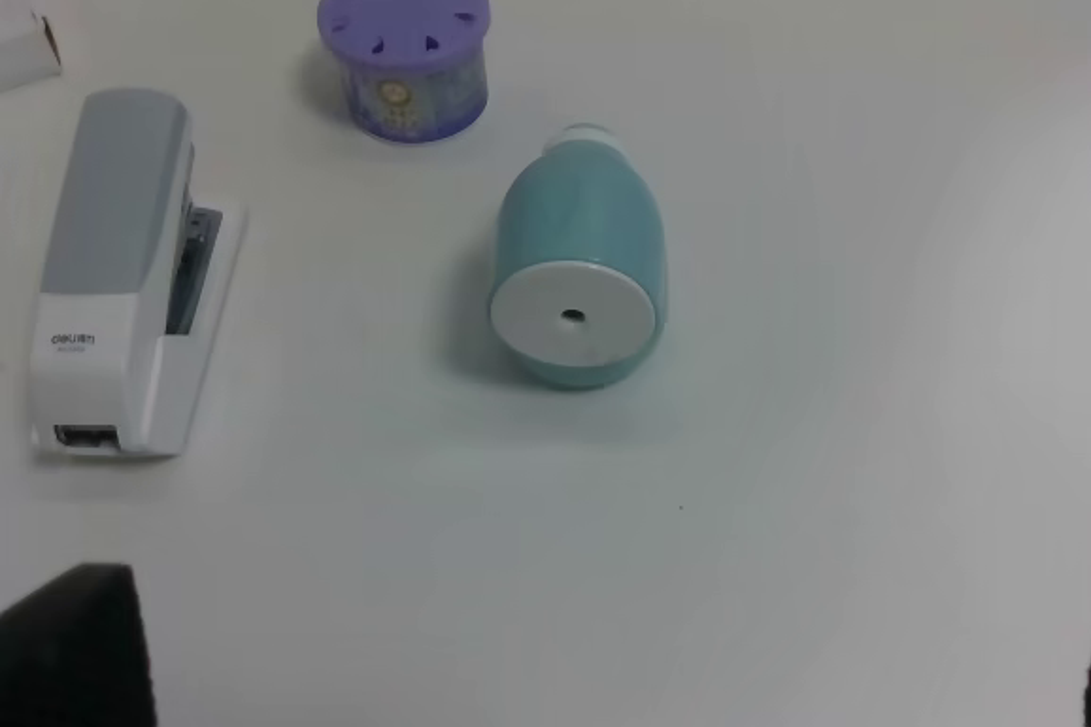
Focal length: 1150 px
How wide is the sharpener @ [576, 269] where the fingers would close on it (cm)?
Roughly 6.3 cm.
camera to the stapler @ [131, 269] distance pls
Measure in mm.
Roughly 391 mm.
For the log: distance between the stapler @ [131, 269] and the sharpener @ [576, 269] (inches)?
Roughly 5.9 in.
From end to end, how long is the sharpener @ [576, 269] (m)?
Roughly 0.101 m.
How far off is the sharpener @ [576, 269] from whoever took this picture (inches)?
Roughly 15.3 in.
